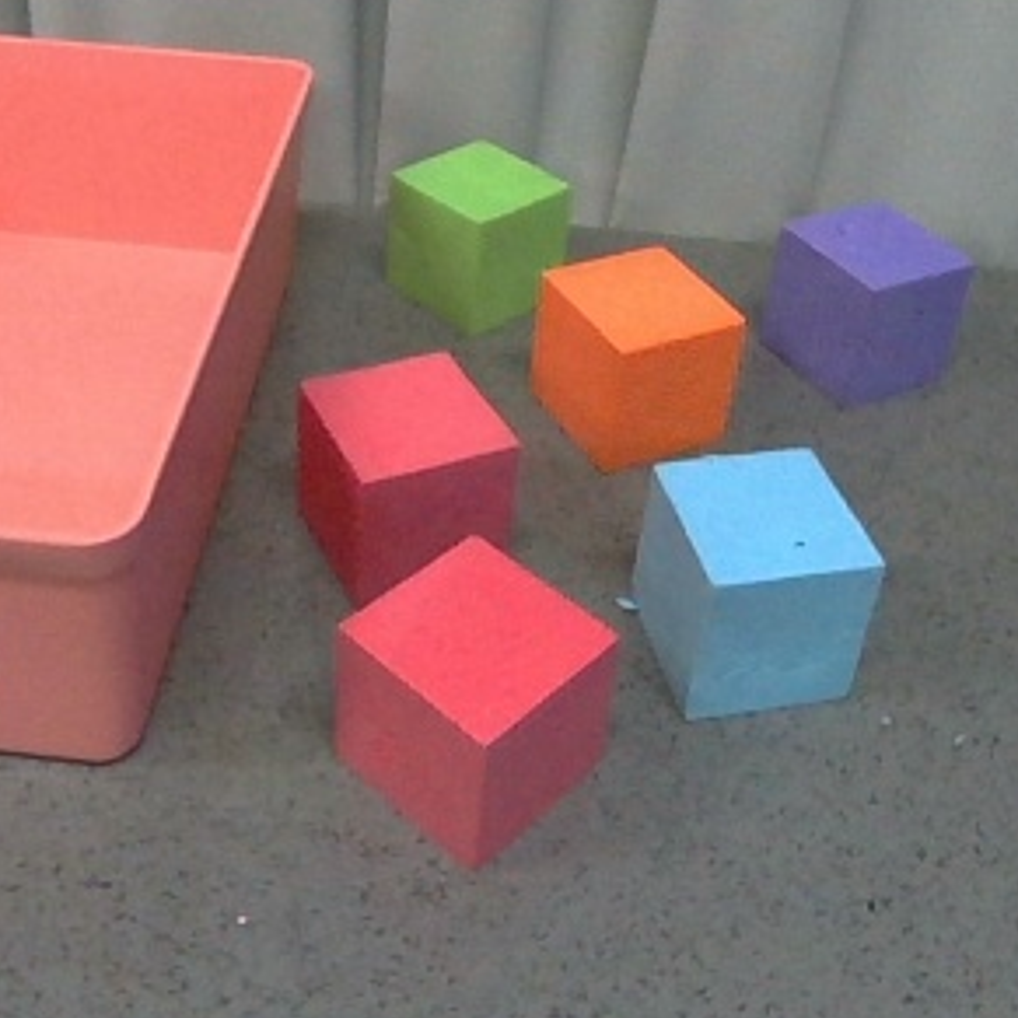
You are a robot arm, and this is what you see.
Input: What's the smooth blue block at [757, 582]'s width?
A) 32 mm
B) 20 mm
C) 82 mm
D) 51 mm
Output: C) 82 mm
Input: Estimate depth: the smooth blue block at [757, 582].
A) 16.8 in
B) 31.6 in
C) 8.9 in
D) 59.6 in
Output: A) 16.8 in
